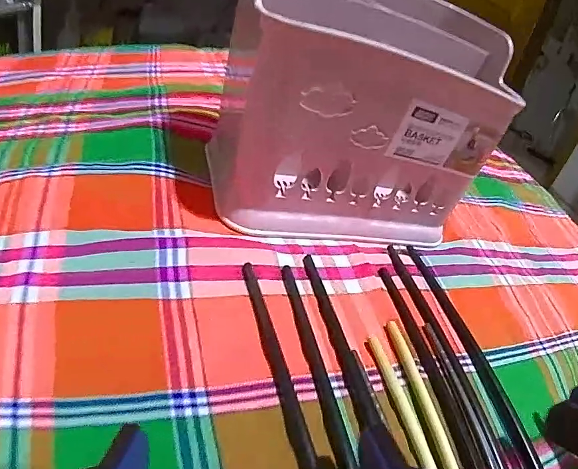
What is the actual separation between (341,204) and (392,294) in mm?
53

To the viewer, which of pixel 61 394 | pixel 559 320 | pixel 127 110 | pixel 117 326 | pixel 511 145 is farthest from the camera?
pixel 511 145

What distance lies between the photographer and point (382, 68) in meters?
0.161

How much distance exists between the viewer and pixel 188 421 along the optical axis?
0.125m

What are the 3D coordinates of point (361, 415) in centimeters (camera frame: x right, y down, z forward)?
(2.9, 6.7, 14.3)

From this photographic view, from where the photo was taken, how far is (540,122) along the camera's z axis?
10.561ft

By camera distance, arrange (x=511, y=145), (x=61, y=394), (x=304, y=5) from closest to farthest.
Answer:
(x=61, y=394), (x=304, y=5), (x=511, y=145)

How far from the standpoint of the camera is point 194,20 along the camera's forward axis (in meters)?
1.324

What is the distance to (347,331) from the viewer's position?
0.175 m

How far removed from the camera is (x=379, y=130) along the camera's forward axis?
0.610 feet

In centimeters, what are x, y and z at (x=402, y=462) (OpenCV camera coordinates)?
(3.0, 5.5, 8.8)

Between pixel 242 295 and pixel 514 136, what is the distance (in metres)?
3.748

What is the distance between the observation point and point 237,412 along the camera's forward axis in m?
0.133

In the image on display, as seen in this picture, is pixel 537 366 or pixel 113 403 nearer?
pixel 113 403

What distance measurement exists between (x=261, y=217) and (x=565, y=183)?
3.088m

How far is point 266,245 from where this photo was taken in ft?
0.666

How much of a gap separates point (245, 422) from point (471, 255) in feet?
0.622

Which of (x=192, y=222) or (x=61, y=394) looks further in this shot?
(x=192, y=222)

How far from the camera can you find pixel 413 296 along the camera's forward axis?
20.2cm

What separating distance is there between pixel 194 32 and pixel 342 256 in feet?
4.664

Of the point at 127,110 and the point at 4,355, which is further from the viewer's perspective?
the point at 127,110

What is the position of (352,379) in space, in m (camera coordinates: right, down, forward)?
(0.026, 0.057, 0.154)

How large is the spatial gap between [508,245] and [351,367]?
0.192 metres
